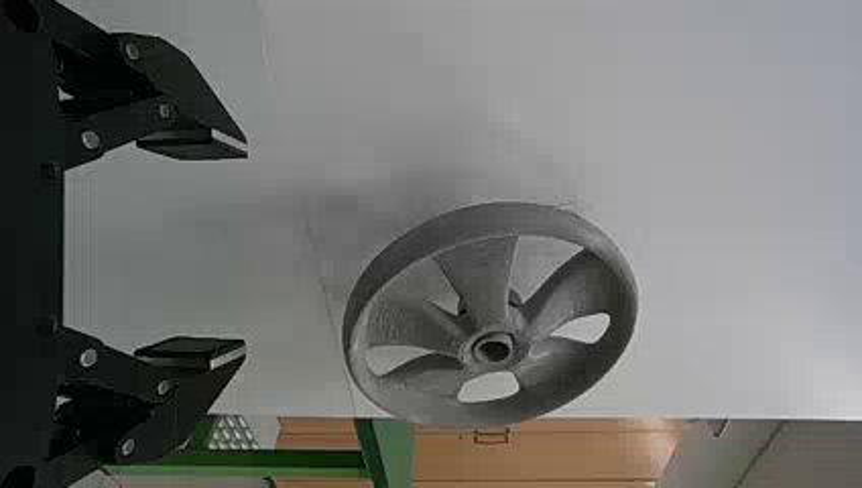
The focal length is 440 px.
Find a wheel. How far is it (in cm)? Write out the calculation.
Location: (488, 269)
Edges: (344, 316), (635, 316)
Span in pixels = 635 − 344 = 291 px
Physical span ≈ 26.8 cm
Distance = focal length × physical span / span in pixels = 440 × 26.8 / 291 = 40.5 cm
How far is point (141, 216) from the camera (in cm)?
48.6
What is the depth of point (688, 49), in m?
0.369
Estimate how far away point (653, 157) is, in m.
0.426
